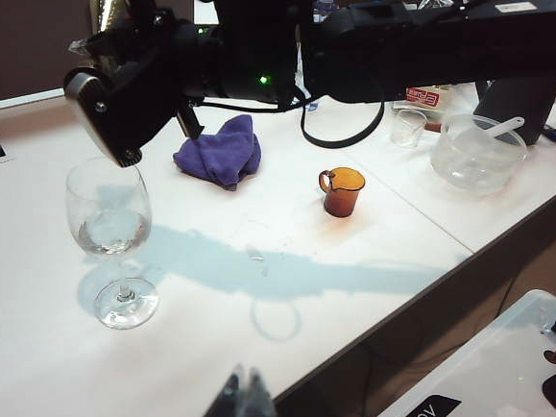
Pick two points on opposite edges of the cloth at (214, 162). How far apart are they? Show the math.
Actual span: about 13.1 cm
Edges: (188, 175), (257, 142)
Span in the image = sqrt((257 - 188)^2 + (175 - 142)^2) = 76 px
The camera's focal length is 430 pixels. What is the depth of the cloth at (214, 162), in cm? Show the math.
Distance from the camera = focal length * actual span / span in the image = 430 * 13.1 / 76 = 74.1 cm
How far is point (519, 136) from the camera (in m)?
0.85
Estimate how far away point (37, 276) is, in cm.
55.9
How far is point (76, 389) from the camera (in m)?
0.47
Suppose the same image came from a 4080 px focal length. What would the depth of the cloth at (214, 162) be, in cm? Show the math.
Distance from the camera = focal length * actual span / span in the image = 4080 * 13.1 / 76 = 703.3 cm
